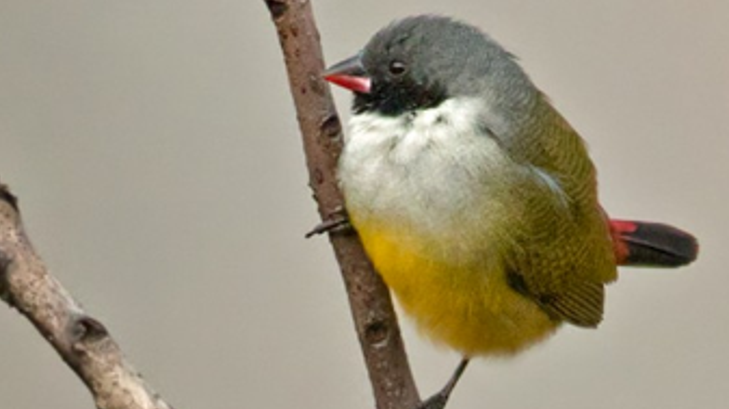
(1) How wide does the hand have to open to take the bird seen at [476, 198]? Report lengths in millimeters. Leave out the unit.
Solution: 39
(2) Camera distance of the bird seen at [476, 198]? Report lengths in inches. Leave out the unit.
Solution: 16.9
